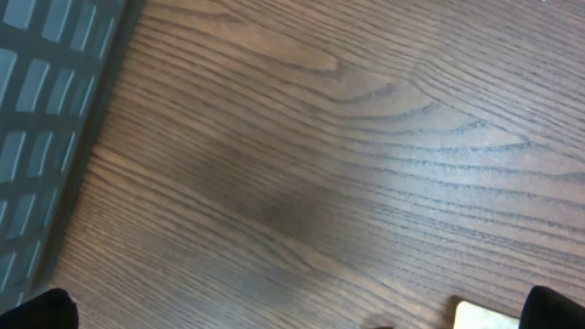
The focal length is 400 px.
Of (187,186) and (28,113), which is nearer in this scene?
(28,113)

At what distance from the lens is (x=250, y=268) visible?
27.7 cm

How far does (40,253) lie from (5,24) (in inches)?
6.37

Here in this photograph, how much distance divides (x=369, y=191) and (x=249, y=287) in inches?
4.25

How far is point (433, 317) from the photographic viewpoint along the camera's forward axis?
26.7 cm

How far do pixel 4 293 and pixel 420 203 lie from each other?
264 millimetres

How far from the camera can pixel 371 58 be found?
267 millimetres

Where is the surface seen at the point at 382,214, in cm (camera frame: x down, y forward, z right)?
(3.4, 26.8, 6.1)

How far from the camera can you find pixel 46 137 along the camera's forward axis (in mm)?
213

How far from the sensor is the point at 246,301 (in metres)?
0.277

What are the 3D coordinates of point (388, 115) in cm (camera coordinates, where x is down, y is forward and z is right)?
(-3.2, 26.6, 6.4)

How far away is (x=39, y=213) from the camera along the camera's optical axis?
0.770 feet

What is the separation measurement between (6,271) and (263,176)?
0.536ft

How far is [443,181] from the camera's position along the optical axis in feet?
0.867

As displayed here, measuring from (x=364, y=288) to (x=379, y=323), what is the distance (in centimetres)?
2.6

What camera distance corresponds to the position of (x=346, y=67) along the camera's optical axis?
26.8 centimetres

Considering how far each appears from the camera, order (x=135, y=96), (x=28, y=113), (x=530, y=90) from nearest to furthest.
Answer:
(x=28, y=113)
(x=530, y=90)
(x=135, y=96)

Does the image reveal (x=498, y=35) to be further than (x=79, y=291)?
No

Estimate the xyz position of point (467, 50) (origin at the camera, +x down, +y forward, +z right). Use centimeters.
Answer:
(-7.5, 26.1, 11.5)

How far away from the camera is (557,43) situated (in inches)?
10.10

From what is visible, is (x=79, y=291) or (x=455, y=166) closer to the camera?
(x=455, y=166)

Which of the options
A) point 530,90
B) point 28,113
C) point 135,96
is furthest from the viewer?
point 135,96

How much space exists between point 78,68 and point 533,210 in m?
0.295
